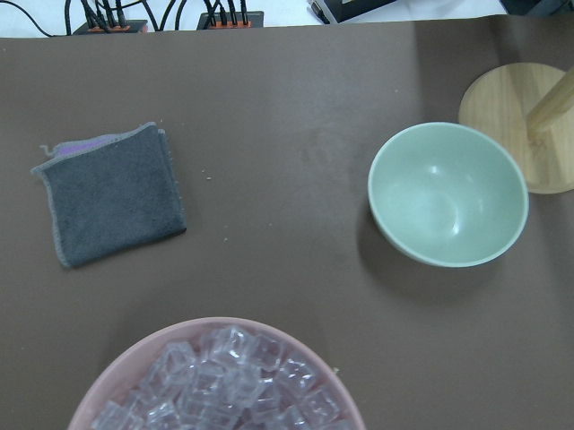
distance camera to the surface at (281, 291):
38.6 centimetres
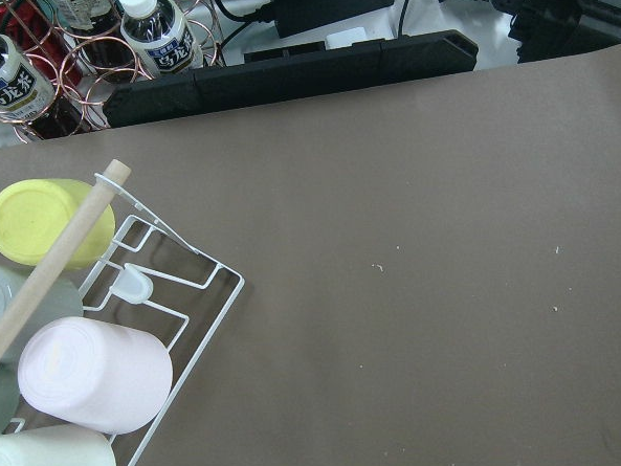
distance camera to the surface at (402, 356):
43.6 centimetres
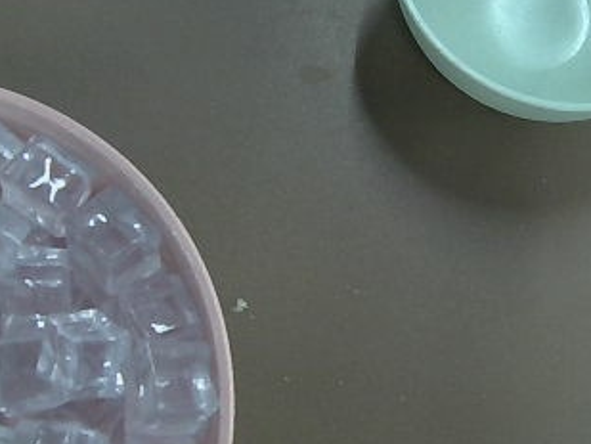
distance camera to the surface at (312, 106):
36.9 centimetres
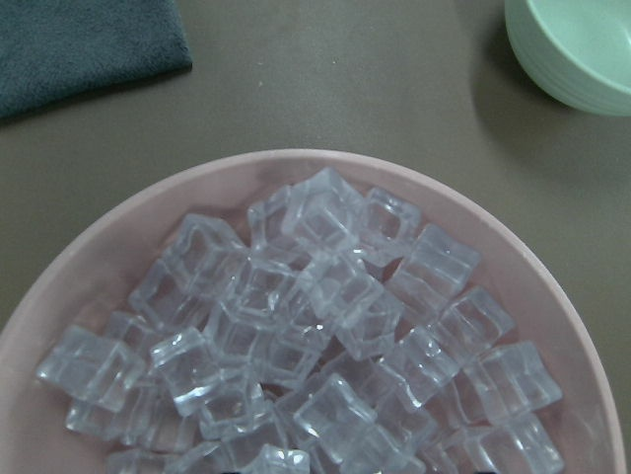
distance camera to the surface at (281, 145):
26.1 centimetres
